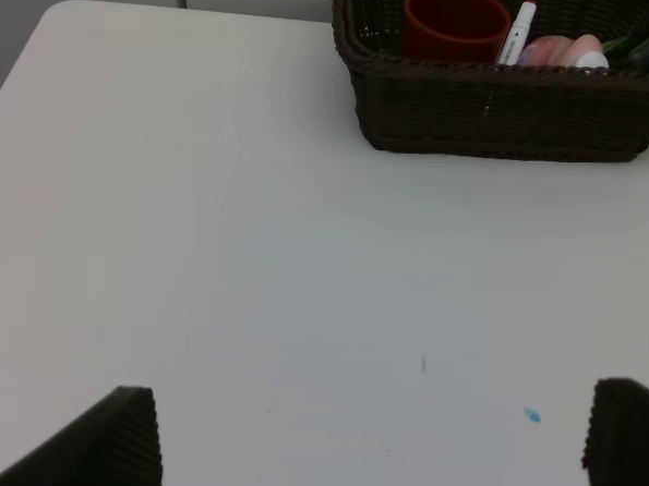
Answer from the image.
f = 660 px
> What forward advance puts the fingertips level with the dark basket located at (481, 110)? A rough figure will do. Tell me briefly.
0.40 metres or so.
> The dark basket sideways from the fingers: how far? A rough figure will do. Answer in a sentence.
It comes to 0.09 metres to the right.
